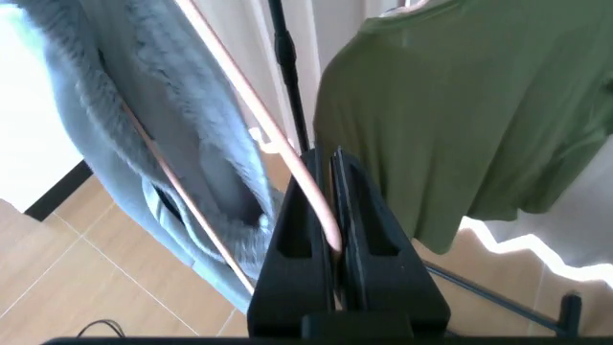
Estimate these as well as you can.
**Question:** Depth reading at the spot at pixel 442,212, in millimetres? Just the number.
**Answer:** 569

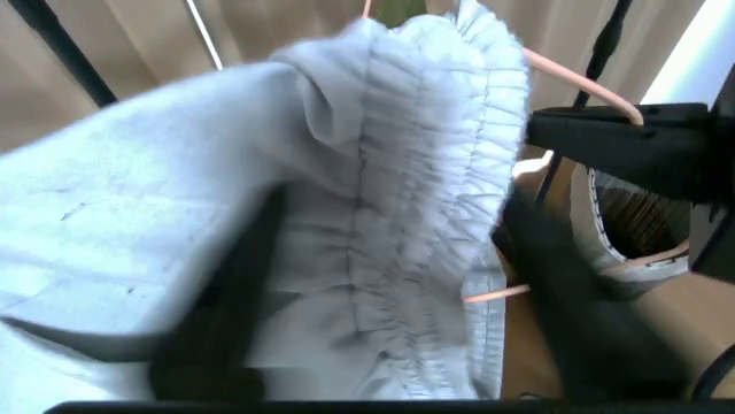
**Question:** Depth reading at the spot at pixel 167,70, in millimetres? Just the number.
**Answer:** 606

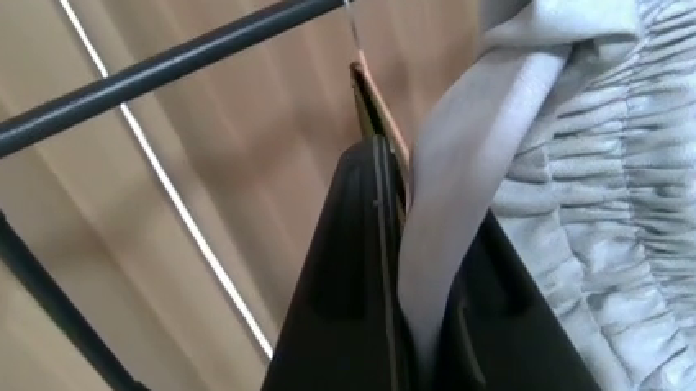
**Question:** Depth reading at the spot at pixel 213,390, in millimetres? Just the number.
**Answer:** 874

